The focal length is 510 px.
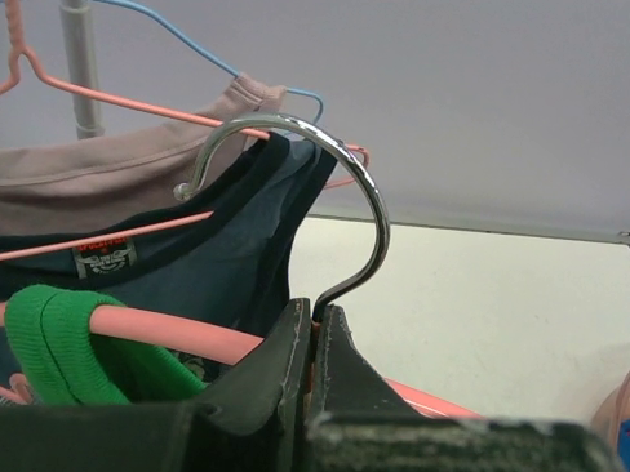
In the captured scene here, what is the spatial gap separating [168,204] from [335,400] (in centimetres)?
33.4

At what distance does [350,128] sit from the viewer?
2.393ft

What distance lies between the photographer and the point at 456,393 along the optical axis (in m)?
0.68

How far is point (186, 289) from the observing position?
40.1cm

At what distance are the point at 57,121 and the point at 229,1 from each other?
0.30 meters

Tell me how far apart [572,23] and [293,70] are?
34.9 centimetres

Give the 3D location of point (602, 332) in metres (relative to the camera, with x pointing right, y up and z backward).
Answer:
(0.475, -0.159, -0.812)

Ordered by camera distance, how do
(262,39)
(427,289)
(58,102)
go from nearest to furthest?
(262,39), (58,102), (427,289)

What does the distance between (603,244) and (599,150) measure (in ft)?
0.78

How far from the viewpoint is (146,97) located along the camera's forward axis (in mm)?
670

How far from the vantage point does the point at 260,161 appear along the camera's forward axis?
0.32m

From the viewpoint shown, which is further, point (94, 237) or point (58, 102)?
point (58, 102)

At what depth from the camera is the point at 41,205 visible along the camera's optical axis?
353 millimetres

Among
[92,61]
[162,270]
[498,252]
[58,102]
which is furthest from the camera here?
[498,252]

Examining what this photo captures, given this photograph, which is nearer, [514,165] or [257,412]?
[257,412]

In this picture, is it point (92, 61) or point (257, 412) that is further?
point (92, 61)

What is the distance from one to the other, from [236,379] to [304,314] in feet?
0.14

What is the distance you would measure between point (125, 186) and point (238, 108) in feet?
0.32

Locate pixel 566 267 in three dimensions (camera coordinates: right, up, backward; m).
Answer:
(0.449, -0.057, -0.887)

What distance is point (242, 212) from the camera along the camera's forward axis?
1.157 ft

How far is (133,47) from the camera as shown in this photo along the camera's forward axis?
61.3 cm

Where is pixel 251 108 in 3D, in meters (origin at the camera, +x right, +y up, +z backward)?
(-0.047, 0.093, -0.380)

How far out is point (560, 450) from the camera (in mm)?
30
